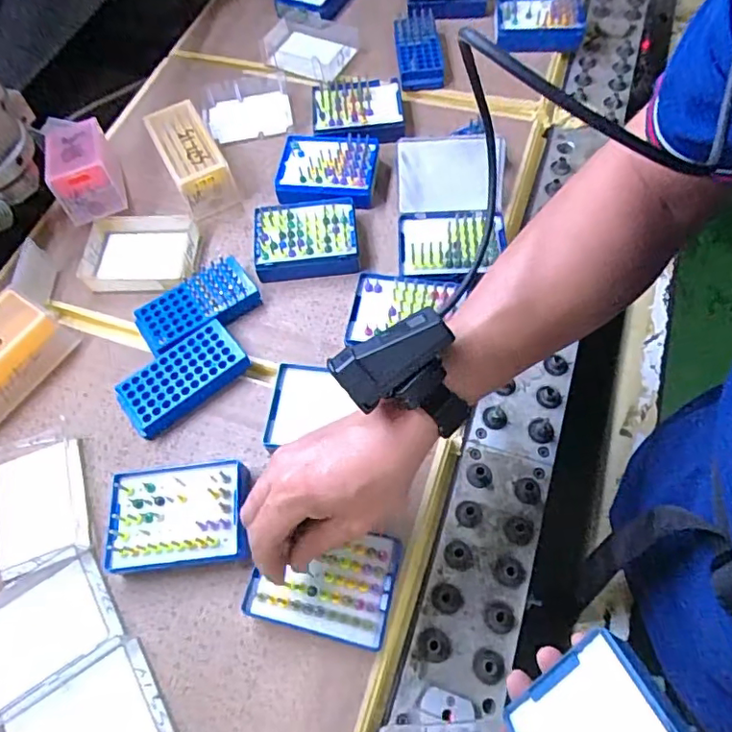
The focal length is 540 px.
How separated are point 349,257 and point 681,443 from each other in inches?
13.12

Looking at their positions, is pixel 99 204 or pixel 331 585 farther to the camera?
pixel 99 204

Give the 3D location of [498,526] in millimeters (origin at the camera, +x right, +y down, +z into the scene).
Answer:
(110, 134, 449)

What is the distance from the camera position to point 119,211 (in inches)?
23.09

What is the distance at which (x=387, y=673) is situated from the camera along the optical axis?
408 millimetres

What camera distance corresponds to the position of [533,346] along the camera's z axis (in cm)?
36.4

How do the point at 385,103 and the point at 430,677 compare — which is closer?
the point at 430,677

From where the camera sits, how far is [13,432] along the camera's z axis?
50.8 centimetres

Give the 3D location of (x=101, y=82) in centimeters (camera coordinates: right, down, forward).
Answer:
(-42.9, -46.1, 87.5)

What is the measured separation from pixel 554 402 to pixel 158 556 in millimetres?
362

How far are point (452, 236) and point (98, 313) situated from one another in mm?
374

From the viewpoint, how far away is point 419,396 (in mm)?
339

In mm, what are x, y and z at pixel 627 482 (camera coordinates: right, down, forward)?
(235, 105, 484)

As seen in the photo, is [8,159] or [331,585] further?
[8,159]

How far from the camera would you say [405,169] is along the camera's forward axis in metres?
0.556

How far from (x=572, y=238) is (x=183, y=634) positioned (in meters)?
0.404

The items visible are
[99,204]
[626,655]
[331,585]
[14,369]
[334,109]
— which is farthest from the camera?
[334,109]

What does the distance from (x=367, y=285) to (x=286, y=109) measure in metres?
0.296

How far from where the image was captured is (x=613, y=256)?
343 millimetres

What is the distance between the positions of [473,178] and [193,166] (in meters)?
0.300

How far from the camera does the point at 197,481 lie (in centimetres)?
44.0

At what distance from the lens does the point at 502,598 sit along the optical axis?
426mm

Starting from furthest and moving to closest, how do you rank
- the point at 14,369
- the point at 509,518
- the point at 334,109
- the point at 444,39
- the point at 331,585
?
the point at 444,39 → the point at 334,109 → the point at 14,369 → the point at 509,518 → the point at 331,585
